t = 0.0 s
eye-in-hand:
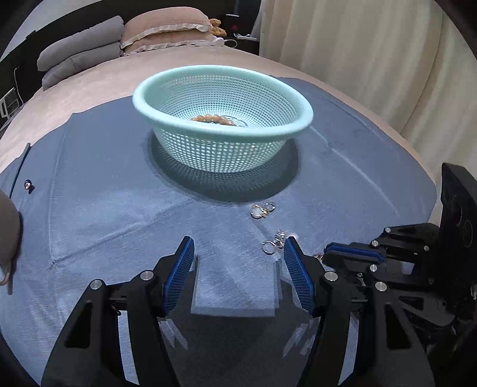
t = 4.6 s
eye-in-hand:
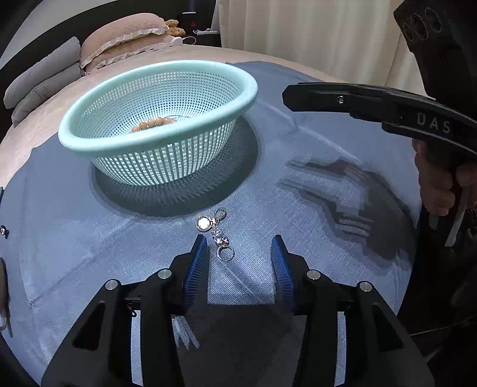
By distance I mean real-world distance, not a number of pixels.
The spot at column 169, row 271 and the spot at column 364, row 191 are 211 millimeters apart.
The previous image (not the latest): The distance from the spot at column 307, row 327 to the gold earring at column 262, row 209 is 119 millimeters.
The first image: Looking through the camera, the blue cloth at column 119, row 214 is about 151 millimeters away.
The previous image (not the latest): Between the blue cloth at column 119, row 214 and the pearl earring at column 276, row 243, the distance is 150 millimeters.
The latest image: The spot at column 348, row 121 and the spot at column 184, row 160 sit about 309 millimeters from each other.
